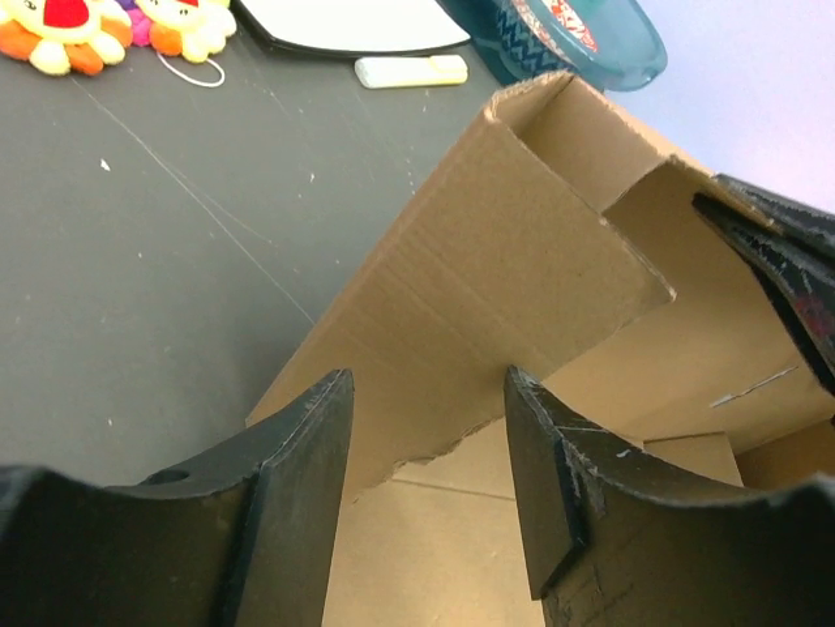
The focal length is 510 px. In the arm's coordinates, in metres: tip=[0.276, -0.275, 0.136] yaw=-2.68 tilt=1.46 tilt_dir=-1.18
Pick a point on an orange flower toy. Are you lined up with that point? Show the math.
Orange flower toy: pixel (61, 35)
Going straight down, the gripper lands at: (392, 405)
Offset right in the image ≈ -0.156 m
Offset up in the image ≈ 0.183 m
Image right, in the arm's axes = (cos(yaw), sin(yaw)) = (cos(-2.68), sin(-2.68)) = (-0.895, -0.445)
Image up, in the arm's axes = (-sin(yaw), cos(yaw)) = (0.445, -0.895)
Move = offset right × image right + offset up × image up = -0.156 × (-0.895, -0.445) + 0.183 × (0.445, -0.895) = (0.221, -0.094) m
Target = tip + move = (0.276, -0.275) + (0.221, -0.094) = (0.497, -0.369) m
Distance to move = √(0.221² + (-0.094)²) = 0.240 m
Lined up (within 0.02 m)? 0.240 ≥ 0.02, so no
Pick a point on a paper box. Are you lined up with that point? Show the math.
Paper box: pixel (552, 254)
Going straight down, the gripper lands at: (392, 405)
Offset right in the image ≈ 0.005 m
Offset up in the image ≈ 0.014 m
Image right, in the arm's axes = (cos(yaw), sin(yaw)) = (cos(-2.68), sin(-2.68)) = (-0.895, -0.445)
Image up, in the arm's axes = (-sin(yaw), cos(yaw)) = (0.445, -0.895)
Move = offset right × image right + offset up × image up = 0.005 × (-0.895, -0.445) + 0.014 × (0.445, -0.895) = (0.002, -0.015) m
Target = tip + move = (0.276, -0.275) + (0.002, -0.015) = (0.278, -0.290) m
Distance to move = √(0.002² + (-0.015)²) = 0.015 m
Lined up (within 0.02 m)? 0.015 < 0.02, so yes
